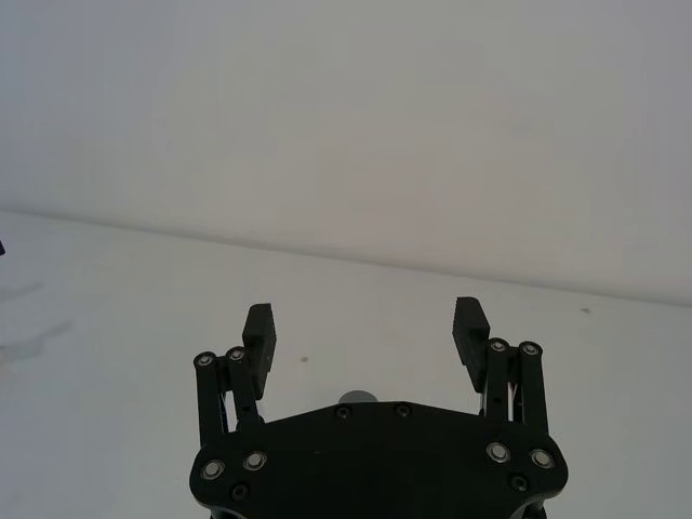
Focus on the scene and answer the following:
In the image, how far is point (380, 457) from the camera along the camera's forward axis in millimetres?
104

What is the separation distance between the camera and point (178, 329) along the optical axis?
44.5 cm

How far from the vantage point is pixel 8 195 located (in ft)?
2.266

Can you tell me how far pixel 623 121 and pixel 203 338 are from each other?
1.656 feet

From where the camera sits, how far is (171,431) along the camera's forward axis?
0.334 m

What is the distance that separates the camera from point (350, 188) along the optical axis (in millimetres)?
562

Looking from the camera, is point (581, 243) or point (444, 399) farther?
point (581, 243)

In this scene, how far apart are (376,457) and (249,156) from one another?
518 millimetres

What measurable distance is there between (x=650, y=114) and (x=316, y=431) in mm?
515

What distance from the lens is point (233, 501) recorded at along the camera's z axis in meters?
0.097

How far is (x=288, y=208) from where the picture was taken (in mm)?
597

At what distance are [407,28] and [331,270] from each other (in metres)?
0.299

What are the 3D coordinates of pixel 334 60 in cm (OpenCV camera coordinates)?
(-1.5, -22.7, 48.1)

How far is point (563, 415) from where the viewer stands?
368mm

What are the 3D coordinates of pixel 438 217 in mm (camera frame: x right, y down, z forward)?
(119, -55, 560)

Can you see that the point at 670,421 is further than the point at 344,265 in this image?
No

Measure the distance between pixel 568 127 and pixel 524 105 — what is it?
0.055m

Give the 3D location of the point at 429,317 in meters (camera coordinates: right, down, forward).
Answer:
(0.094, 0.067, 0.491)

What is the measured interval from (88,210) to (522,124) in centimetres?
64.8

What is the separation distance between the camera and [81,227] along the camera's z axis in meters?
0.638

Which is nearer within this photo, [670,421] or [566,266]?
[670,421]
